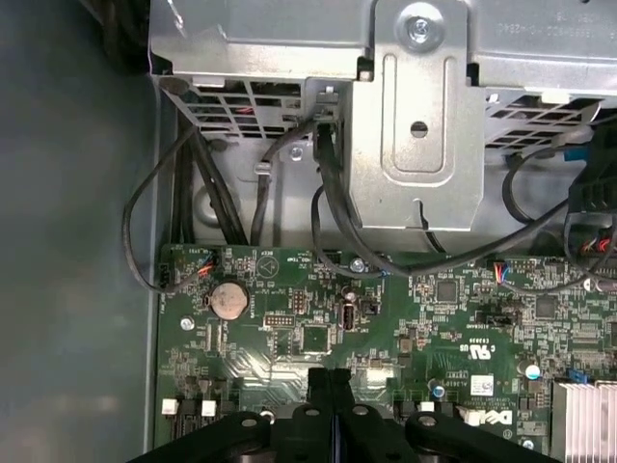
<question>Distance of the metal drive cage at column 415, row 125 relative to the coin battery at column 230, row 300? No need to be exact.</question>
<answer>5 inches</answer>
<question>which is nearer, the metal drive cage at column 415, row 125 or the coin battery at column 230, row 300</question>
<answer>The metal drive cage</answer>
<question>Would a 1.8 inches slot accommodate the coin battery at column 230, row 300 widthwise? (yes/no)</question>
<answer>Yes</answer>
